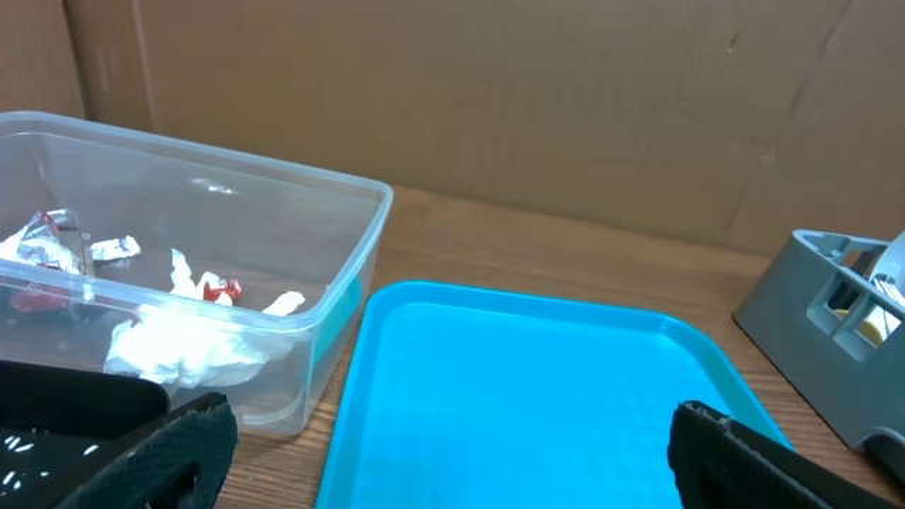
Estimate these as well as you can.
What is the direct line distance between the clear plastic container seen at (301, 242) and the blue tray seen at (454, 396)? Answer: 7.4 in
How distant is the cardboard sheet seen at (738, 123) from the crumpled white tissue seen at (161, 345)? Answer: 24.2 in
